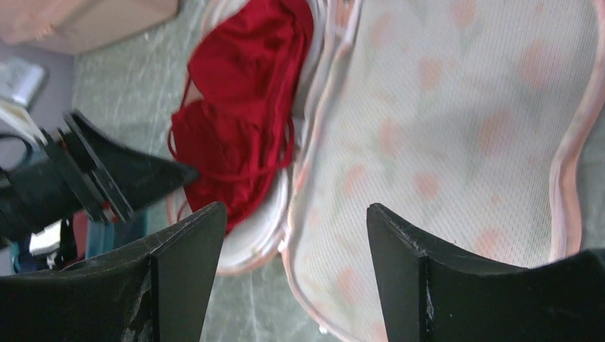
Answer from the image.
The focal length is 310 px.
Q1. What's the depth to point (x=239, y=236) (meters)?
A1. 0.31 meters

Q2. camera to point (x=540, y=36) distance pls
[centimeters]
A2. 19 centimeters

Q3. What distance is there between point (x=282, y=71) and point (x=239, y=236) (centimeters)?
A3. 17 centimeters

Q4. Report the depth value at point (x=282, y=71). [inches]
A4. 11 inches

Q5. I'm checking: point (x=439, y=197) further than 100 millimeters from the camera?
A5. yes

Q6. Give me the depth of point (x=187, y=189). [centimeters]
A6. 32 centimeters

